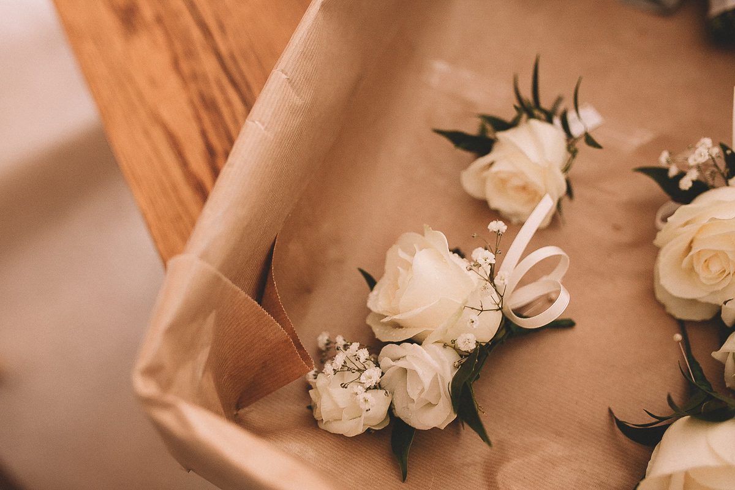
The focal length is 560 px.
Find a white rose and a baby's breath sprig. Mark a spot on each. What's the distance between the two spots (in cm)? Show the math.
White rose: at (429, 294), depth ~ 23.3 cm
Baby's breath sprig: at (489, 269), depth ~ 24.3 cm
Difference in the image plane ~ 2.9 cm
Depth difference = 24.3 - 23.3 = 1.0 cm
Total distance = sqrt(difference in the image plane**2 + depth difference**2) = sqrt(2.9**2 + 1.0**2) = 3.1 cm
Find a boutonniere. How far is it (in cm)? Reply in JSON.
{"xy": [435, 332], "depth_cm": 23.5}
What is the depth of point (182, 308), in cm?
19.3
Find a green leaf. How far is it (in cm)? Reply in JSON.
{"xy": [673, 184], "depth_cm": 30.4}
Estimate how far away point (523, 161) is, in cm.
28.9
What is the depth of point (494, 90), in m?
0.35
